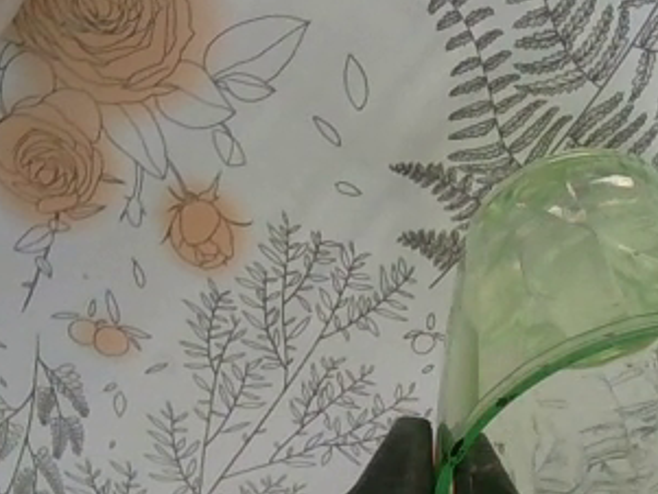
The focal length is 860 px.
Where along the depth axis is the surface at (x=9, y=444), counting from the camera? 266 mm.
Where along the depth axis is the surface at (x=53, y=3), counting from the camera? 200 mm.
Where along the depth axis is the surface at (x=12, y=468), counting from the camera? 271 mm.
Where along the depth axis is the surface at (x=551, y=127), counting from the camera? 200 mm.
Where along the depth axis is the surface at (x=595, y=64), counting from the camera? 192 mm.
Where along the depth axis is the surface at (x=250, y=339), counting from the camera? 238 mm.
